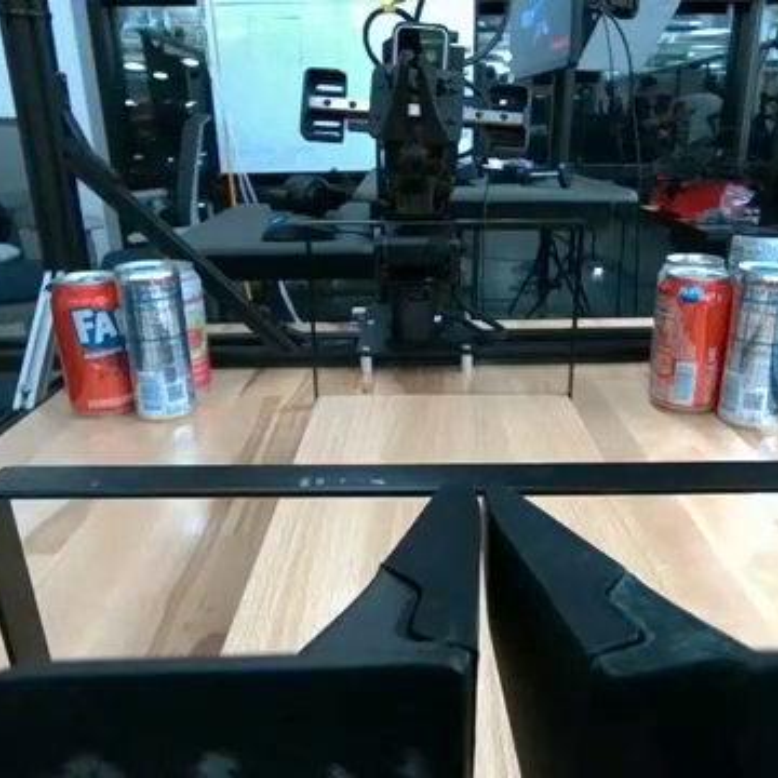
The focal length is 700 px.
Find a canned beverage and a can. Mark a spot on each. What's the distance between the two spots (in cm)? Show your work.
Canned beverage: at (690, 292), depth ~ 59.6 cm
Can: at (91, 344), depth ~ 60.5 cm
Gap across the image ~ 51.8 cm
Depth gap = 60.5 - 59.6 = 0.9 cm
Total distance = sqrt(gap across the image**2 + depth gap**2) = sqrt(51.8**2 + 0.9**2) = 51.8 cm
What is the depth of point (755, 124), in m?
3.326
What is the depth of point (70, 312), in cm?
59.6
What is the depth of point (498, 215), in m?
1.121
